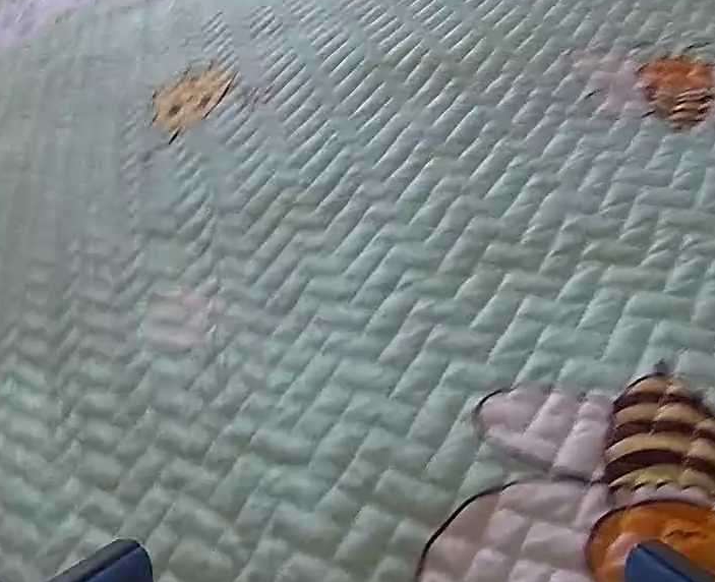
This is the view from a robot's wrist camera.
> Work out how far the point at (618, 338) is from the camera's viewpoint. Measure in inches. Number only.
12
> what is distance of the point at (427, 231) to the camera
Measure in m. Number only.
0.40
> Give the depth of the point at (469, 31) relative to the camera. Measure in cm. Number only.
56
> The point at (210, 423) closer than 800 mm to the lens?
yes
